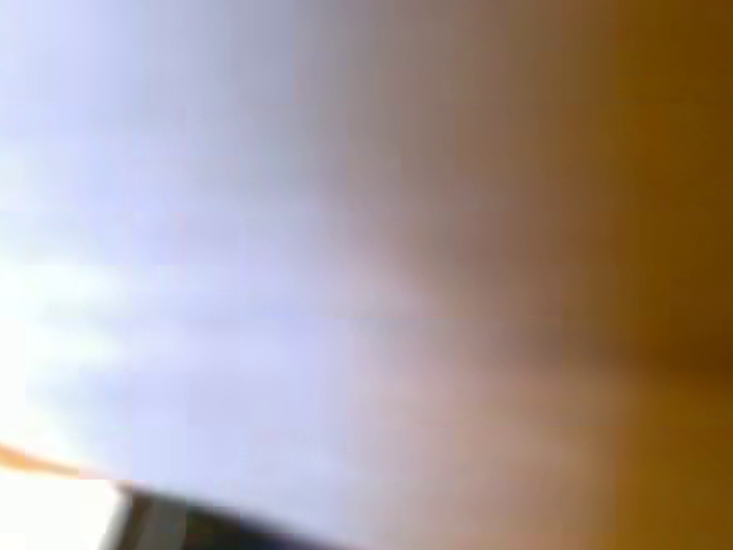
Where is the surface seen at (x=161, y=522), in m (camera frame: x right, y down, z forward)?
(-0.020, 0.024, 0.063)

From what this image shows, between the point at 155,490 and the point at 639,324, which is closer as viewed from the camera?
the point at 639,324

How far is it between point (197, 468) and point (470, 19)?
0.05 m

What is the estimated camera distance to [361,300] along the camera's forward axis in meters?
0.05

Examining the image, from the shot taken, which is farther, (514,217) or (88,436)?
(88,436)

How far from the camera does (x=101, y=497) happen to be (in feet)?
0.22

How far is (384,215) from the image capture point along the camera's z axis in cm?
4.6

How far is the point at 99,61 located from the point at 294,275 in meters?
0.02

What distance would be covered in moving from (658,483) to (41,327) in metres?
0.06

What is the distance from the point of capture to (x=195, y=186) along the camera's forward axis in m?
0.05

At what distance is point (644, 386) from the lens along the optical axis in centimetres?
4.5

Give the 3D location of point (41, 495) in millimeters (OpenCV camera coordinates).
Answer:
(-37, 25, 72)

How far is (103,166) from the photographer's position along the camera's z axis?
0.175 ft

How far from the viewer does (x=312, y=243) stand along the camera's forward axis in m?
0.05

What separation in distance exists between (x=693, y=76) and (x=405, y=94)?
0.02 meters

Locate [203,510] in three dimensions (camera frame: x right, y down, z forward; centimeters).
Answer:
(-1.6, 2.3, 6.3)

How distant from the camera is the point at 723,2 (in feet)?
0.12

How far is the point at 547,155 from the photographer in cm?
4.2
